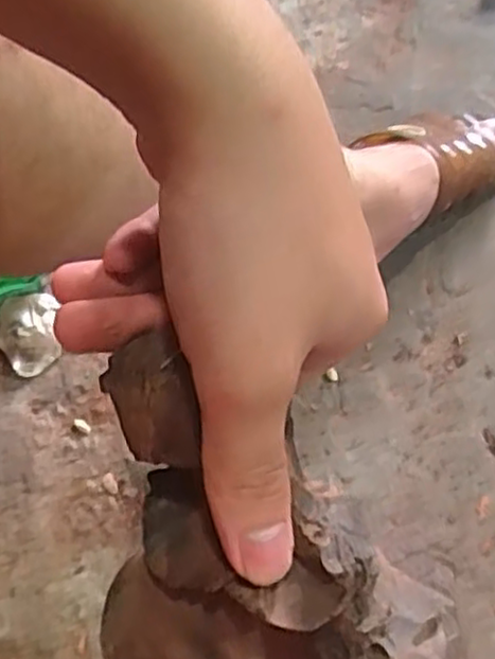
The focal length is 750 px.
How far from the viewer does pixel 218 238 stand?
0.168 meters

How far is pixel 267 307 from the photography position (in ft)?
0.567

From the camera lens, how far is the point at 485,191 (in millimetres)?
578

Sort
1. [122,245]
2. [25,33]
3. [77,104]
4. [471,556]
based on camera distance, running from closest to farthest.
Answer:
[25,33] → [122,245] → [77,104] → [471,556]

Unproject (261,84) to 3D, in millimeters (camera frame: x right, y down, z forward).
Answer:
(3, -54, 162)

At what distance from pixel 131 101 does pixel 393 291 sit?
0.405m

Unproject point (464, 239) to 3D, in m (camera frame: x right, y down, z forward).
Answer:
(0.168, -0.070, 0.577)

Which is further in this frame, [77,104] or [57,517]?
[57,517]

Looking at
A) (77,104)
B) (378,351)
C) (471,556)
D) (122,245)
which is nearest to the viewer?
(122,245)

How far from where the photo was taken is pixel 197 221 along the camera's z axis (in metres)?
0.170

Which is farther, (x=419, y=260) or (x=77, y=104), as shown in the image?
(x=419, y=260)

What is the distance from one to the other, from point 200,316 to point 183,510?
0.079m

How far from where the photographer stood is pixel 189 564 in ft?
0.728

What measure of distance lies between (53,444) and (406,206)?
297mm

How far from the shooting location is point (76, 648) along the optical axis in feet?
1.573

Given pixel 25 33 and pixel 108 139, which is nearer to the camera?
pixel 25 33

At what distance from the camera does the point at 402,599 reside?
225 millimetres

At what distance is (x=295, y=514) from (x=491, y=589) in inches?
12.06

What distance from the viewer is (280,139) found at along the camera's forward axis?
166mm

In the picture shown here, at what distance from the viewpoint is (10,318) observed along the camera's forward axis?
1.853ft

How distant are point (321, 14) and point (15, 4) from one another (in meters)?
0.603

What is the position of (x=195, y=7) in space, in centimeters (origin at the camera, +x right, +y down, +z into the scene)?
(-1.1, -7.0, 15.7)

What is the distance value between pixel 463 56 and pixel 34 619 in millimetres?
563
